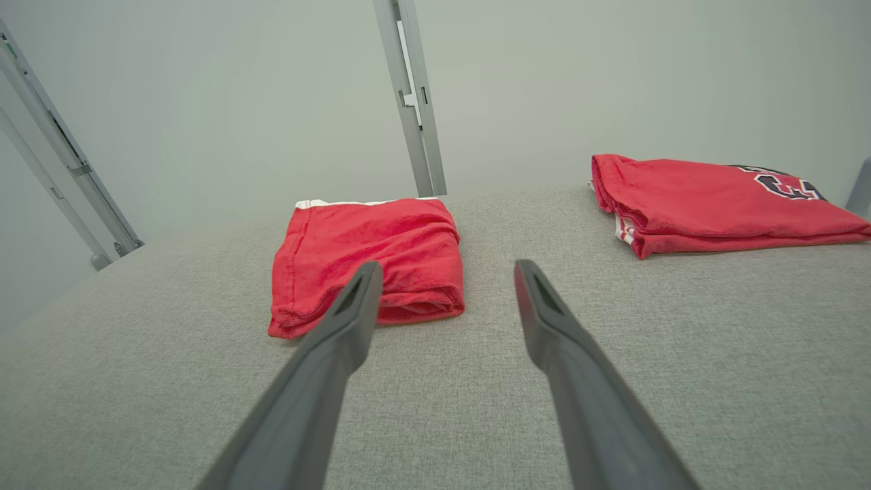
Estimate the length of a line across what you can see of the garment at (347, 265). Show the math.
True size ≈ 16.4 cm
Edge pixels: (272, 270), (460, 259)
Size in pixels = sqrt((460 - 272)^2 + (270 - 259)^2) = 188 px
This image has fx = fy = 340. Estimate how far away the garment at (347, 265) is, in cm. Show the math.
Depth = focal length * true size / size in pixels = 340 * 16.4 / 188 = 29.7 cm
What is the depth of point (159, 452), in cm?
23.0
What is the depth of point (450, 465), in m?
0.190
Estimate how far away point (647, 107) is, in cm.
69.0
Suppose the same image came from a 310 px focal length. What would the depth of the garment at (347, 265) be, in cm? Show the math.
Depth = focal length * true size / size in pixels = 310 * 16.4 / 188 = 27.0 cm
